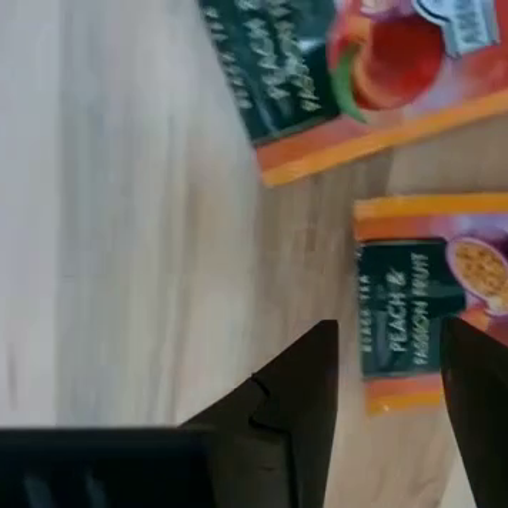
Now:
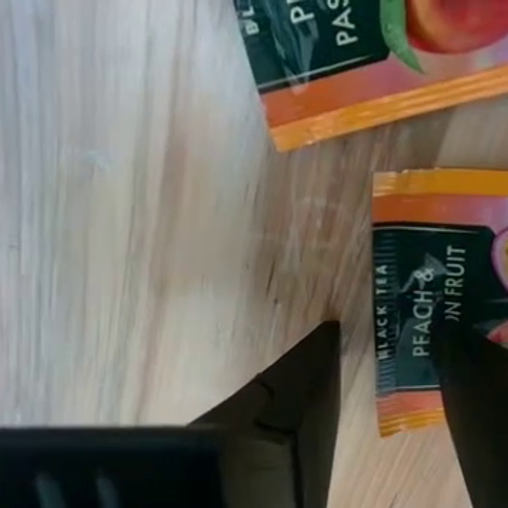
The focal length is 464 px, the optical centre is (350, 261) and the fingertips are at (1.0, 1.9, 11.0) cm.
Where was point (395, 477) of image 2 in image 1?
[383, 451]
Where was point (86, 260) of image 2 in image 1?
[129, 283]
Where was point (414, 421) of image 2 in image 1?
[396, 404]
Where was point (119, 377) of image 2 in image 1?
[154, 377]
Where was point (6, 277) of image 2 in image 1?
[64, 300]
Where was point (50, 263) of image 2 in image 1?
[99, 286]
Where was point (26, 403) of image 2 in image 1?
[80, 402]
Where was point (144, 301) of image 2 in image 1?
[173, 312]
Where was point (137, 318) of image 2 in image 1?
[168, 326]
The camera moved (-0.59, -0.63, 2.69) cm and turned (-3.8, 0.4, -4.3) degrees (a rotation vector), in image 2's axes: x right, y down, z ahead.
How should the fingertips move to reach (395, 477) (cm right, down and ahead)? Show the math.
Same point in image 1: (383, 451)
Lens distortion: small
Corrected for the turn = (383, 451) rotated by (3.8, -0.4, 4.3) degrees = (366, 418)
Parallax in y = 418 - 477 = -59 px
Pixels from centre = 418 - 261 = 157 px
Depth = (focal length * move down - pixels from centre * move ahead) / parallax = (464 * (-0.63) - 157 * 2.69) / (-59) = (-292.32 - 422.33) / (-59) = -714.65 / (-59) = 12.1 cm
Right of the camera = (x - centre x) * depth / focal length = (395 - 350) * 12.1 / 464 = 1.2 cm
Down from the camera = (y - centre y) * depth / focal length = (477 - 261) * 12.1 / 464 = 5.6 cm
From the fingertips = (right, down, depth) - fingertips = (1.2, 5.6, 12.1) - (1.0, 1.9, 11.0) = (0.2, 3.7, 1.1) cm
Between the fingers? no
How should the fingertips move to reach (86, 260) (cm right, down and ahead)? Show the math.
Same point in image 1: (129, 283)
Lens distortion: small
Corrected for the turn = (129, 283) rotated by (3.8, -0.4, 4.3) degrees = (125, 235)
Parallax in x = 125 - 86 = 39 px
Pixels from centre = 125 - 350 = -225 px
Depth = (focal length * move right - pixels from centre * move ahead) / parallax = (464 * (-0.59) - (-225) * 2.69) / 39 = (-273.76 - (-605.25)) / 39 = 331.49 / 39 = 8.5 cm
Right of the camera = (x - centre x) * depth / focal length = (86 - 350) * 8.5 / 464 = -4.8 cm
Down from the camera = (y - centre y) * depth / focal length = (260 - 261) * 8.5 / 464 = 0.0 cm
From the fingertips = (right, down, depth) - fingertips = (-4.8, 0.0, 8.5) - (1.0, 1.9, 11.0) = (-5.8, -1.9, -2.5) cm
Between the fingers? no
